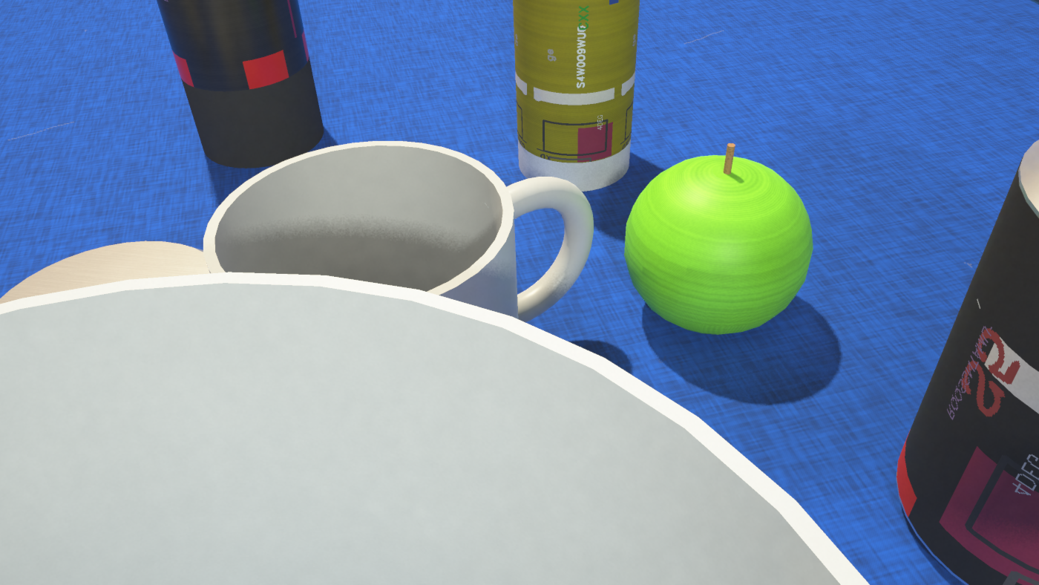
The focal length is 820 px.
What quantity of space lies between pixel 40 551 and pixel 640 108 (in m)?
0.34

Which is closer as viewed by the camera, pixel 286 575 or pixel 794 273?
pixel 286 575

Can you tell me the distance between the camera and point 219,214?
230 millimetres

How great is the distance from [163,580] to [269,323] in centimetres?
8.2

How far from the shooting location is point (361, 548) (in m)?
0.19

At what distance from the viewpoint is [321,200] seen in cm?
26.4

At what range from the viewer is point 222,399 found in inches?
6.30

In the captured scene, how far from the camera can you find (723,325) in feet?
0.90

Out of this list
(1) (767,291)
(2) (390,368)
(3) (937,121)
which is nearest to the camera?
(2) (390,368)

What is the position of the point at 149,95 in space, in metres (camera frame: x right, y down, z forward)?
(-0.207, -0.110, 0.461)

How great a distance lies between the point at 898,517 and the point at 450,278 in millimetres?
157

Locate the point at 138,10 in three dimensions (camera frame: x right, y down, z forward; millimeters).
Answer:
(-259, -192, 561)

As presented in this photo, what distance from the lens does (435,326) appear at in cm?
13.9

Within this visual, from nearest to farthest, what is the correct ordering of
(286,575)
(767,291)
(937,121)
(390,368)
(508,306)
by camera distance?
1. (390,368)
2. (286,575)
3. (508,306)
4. (767,291)
5. (937,121)

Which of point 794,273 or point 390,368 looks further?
point 794,273

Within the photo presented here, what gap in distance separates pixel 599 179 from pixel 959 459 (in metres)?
0.20

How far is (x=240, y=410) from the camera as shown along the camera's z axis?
0.16m

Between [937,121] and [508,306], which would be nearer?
[508,306]

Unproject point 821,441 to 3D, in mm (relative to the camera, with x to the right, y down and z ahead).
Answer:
(94, 47, 258)

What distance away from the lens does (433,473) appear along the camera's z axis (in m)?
0.17

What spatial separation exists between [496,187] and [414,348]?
0.10m

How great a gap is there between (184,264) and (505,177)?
6.12 inches

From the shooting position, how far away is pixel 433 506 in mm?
173
